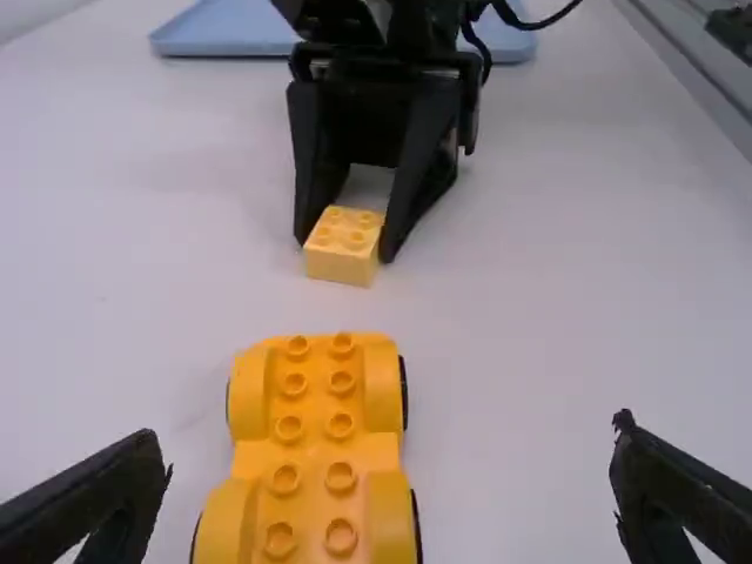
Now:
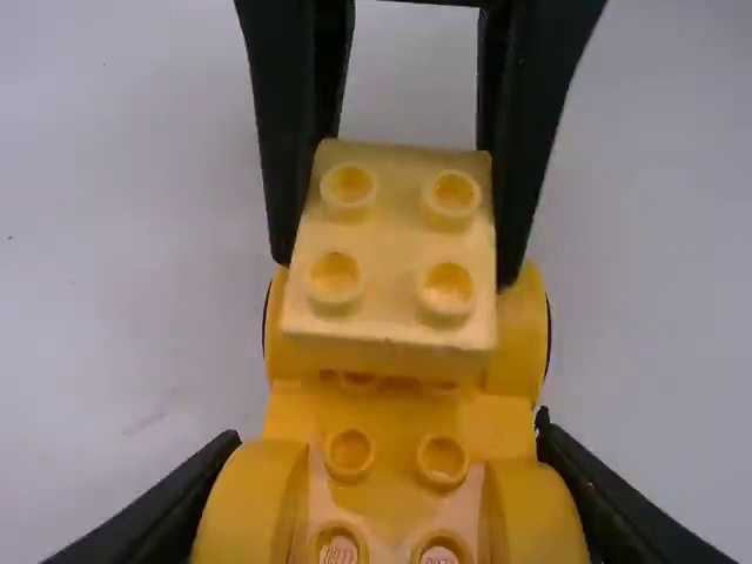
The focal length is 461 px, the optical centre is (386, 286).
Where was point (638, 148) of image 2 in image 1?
[549, 256]
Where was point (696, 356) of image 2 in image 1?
[552, 409]
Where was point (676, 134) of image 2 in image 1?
[580, 246]
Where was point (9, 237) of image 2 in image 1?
[104, 304]
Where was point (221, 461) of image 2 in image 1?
on the gripper
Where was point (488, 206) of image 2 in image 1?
moved
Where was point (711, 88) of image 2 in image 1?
[617, 210]
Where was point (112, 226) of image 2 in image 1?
[170, 299]
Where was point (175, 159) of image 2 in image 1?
[216, 252]
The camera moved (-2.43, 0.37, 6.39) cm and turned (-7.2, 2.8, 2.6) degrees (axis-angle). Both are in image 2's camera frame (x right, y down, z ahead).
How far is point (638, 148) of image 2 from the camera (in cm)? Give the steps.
Match in image 1: (549, 256)
Lens distortion: small
With the camera's turn undone = (549, 256) rotated by (7.2, -2.8, -2.6) degrees = (524, 191)
Disparity in x = 524 - 638 = -114 px
Pixels from centre = 524 - 386 = 138 px
Depth = (focal length × move right - pixels from centre × move ahead) / disparity = (461 × (-2.43) - 138 × 6.39) / (-114) = (-1120.23 - 881.82) / (-114) = -2002.05 / (-114) = 17.6 cm
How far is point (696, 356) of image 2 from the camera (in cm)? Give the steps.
Match in image 1: (552, 409)
Lens distortion: small
With the camera's turn undone = (552, 409) rotated by (7.2, -2.8, -2.6) degrees = (527, 340)
Disparity in x = 527 - 696 = -169 px
Pixels from centre = 527 - 386 = 141 px
Depth = (focal length × move right - pixels from centre × move ahead) / disparity = (461 × (-2.43) - 141 × 6.39) / (-169) = (-1120.23 - 900.99) / (-169) = -2021.22 / (-169) = 12.0 cm
